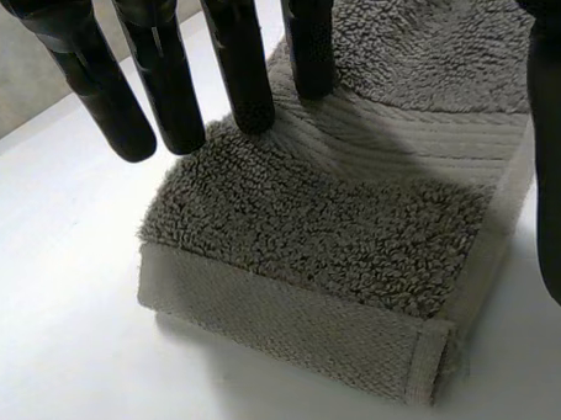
Operator: what is distance of the point at (58, 221) to the camera
Report lengths in m.
Robot: about 0.317 m
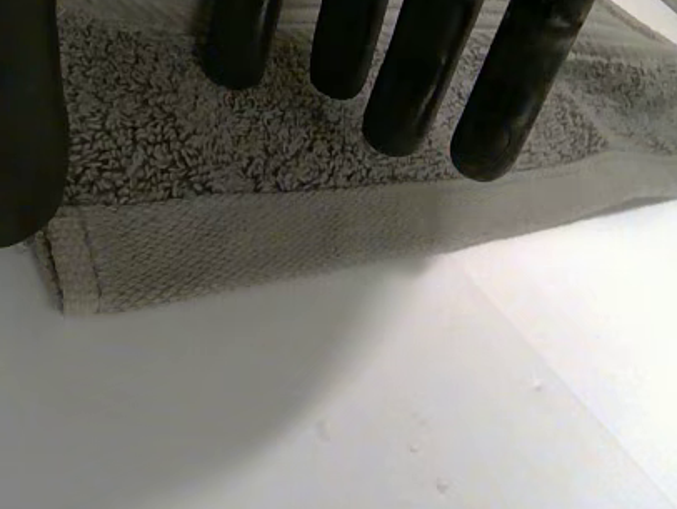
Operator: what is distance of the point at (469, 286) to the camera
Report lengths in m.
Robot: about 0.164 m
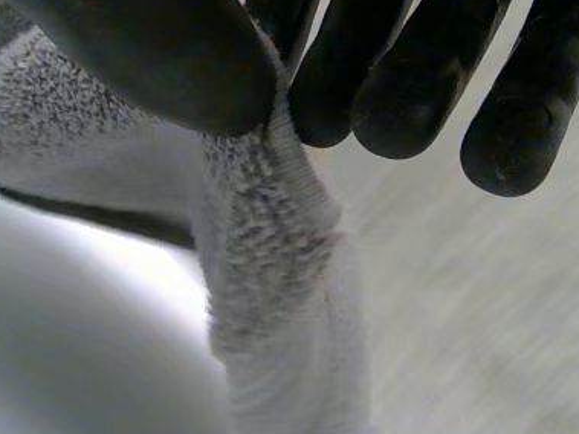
Operator: what is distance of the point at (443, 139) to the camera
Report lengths in m.
Robot: about 0.610 m
